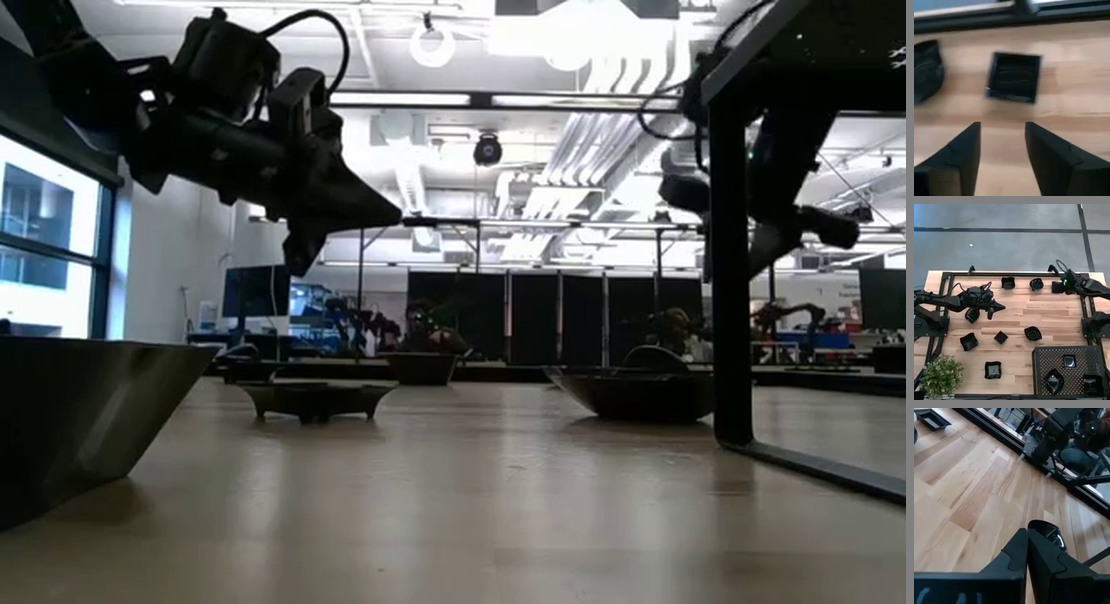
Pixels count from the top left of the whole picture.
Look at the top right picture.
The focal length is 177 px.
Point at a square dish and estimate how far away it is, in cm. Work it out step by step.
Location: (1013, 77)
Edge pixels: (990, 73), (1038, 80)
Apparent span = √((1038 − 990)² + (80 − 73)²) = 49 px
True span ≈ 6.1 cm
Distance = focal length × true span ÷ apparent span = 177 × 6.1 ÷ 49 = 22.0 cm
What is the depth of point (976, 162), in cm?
8.8
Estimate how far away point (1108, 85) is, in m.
0.206
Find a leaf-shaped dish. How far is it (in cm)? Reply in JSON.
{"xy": [915, 72], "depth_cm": 24.1}
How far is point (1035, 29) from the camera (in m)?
0.238
